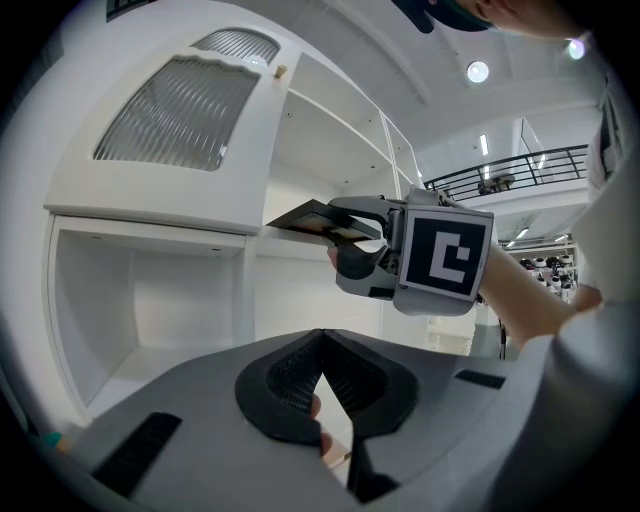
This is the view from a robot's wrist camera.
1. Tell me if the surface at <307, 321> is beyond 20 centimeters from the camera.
Yep.
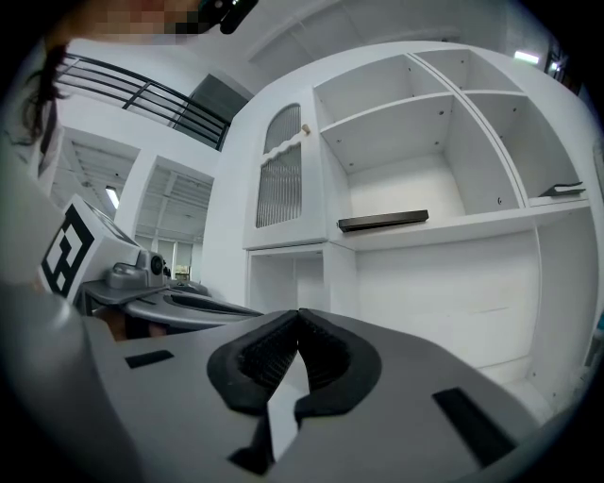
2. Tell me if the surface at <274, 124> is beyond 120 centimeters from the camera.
Nope.
